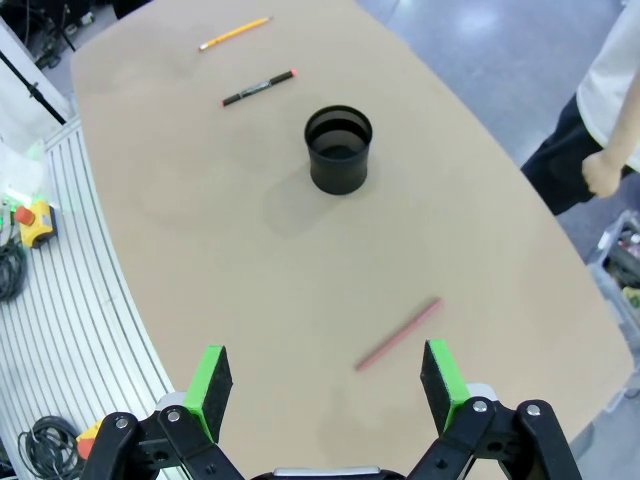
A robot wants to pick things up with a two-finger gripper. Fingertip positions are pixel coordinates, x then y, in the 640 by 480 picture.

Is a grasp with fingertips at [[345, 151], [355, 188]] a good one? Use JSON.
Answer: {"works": true}

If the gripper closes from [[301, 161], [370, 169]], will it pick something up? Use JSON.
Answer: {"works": true}

